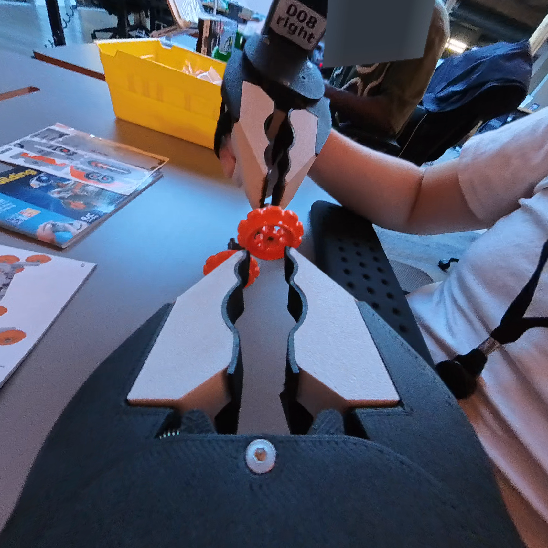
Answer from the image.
<question>depth of the grey table near x=159, y=233
Measure in cm.</question>
<answer>28.5</answer>
<question>Of the two, the orange wheel near x=270, y=233 and the yellow bin near x=159, y=99, which one is farther back?</question>
<answer>yellow bin</answer>
<question>Work out how far the spot at pixel x=270, y=164 is from the camera's viewpoint. Measure in cm.</question>
<answer>24.7</answer>
<question>What's farther from the viewpoint: the spot at pixel x=420, y=124 or the spot at pixel x=293, y=131?</question>
<answer>spot at pixel x=420, y=124</answer>
<question>the spot at pixel x=451, y=303 further from lens than the spot at pixel x=159, y=165</question>
<answer>no</answer>
